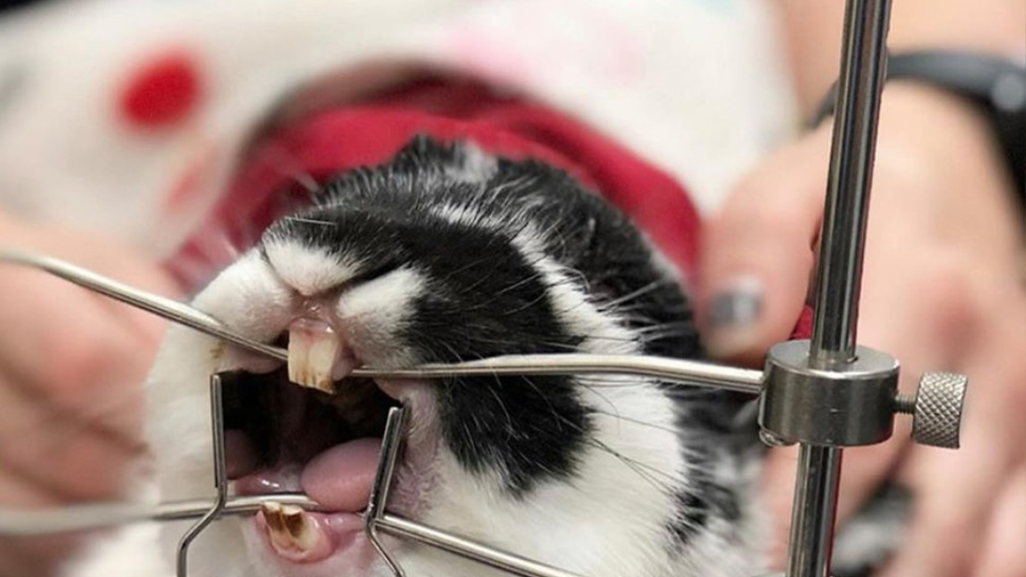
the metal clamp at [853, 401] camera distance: 34 cm.
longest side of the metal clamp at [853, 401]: 3 cm.
